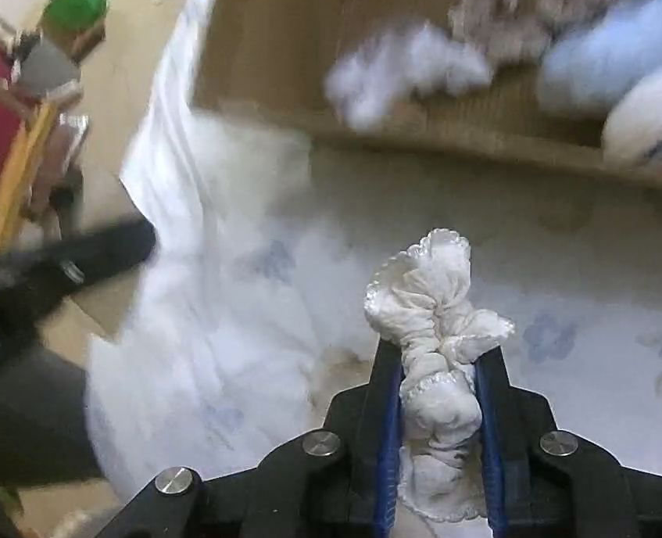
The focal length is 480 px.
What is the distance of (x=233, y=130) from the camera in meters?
0.31

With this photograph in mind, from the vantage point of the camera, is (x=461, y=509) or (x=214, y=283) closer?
(x=461, y=509)

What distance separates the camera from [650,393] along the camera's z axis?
161 mm

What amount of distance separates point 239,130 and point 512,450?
0.27 metres

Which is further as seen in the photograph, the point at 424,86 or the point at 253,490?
the point at 424,86

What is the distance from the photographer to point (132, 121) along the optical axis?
4.154 ft

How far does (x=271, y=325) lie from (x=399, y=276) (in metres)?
0.15

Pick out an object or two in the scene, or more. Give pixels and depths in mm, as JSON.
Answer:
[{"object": "white frilly scrunchie", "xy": [435, 300], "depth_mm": 111}]

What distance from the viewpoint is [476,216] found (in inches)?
8.56

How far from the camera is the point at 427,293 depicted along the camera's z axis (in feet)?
0.36

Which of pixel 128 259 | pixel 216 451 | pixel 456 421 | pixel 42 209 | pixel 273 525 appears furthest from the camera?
pixel 42 209

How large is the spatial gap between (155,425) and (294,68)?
0.22 meters

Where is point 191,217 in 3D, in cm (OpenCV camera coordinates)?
(-9.2, -3.1, 30.3)

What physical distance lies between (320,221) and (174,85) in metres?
0.21

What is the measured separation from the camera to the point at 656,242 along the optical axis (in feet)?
0.58

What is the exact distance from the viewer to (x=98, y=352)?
31.5cm

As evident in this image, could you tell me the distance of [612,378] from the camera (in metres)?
0.17

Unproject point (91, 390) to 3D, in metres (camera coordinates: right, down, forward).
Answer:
(-0.177, 0.088, 0.311)
